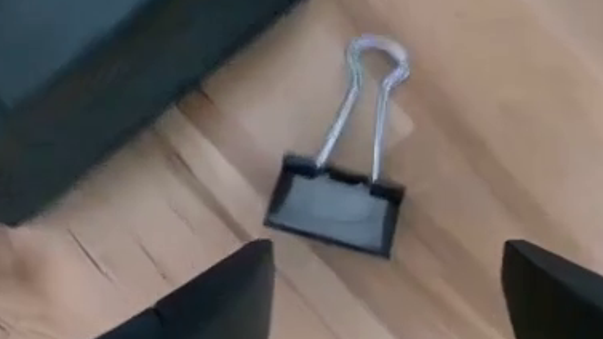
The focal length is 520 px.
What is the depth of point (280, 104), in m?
0.14
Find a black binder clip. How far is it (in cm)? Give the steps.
Location: (339, 197)
Endpoints: (326, 241), (380, 37)
Size in pixels = √((380 − 326)² + (241 − 37)²) = 211 px
Physical size ≈ 5.8 cm
Distance from the camera = focal length × physical size / size in pixels = 520 × 5.8 / 211 = 14.3 cm
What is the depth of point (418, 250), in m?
0.14
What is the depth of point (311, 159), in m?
0.14
